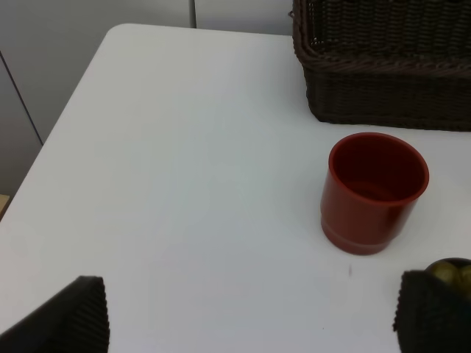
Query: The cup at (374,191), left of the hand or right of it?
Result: right
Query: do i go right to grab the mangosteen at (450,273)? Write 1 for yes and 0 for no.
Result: 1
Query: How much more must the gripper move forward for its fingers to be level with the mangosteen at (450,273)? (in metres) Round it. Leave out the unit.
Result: 0.19
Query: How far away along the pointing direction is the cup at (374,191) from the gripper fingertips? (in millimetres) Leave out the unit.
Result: 292
